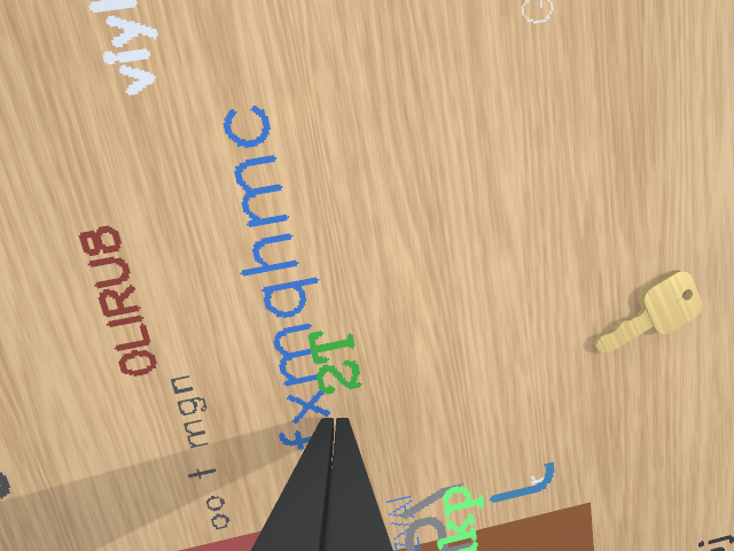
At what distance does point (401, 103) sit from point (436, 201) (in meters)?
0.032

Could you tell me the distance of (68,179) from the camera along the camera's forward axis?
125mm

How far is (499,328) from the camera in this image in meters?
0.150

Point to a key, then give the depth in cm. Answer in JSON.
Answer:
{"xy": [656, 310], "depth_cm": 15.2}

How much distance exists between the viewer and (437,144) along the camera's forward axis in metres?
0.135

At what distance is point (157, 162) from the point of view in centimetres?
12.7

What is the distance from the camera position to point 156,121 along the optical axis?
12.5 centimetres

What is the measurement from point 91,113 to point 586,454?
206mm

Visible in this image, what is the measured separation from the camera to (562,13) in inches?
5.21

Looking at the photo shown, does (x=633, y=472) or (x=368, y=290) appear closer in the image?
(x=368, y=290)

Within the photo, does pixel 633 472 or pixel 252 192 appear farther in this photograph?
pixel 633 472

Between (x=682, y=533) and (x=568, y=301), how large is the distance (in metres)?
0.118

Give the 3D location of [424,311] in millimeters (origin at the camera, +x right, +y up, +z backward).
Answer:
(20, -12, -145)

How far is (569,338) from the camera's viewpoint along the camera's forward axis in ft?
0.503

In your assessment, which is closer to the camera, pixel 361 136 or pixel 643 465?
pixel 361 136

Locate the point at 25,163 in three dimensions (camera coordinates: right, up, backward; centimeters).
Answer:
(-10.0, 3.3, -12.3)

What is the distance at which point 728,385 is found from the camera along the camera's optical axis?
165mm

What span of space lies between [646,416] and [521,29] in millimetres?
148
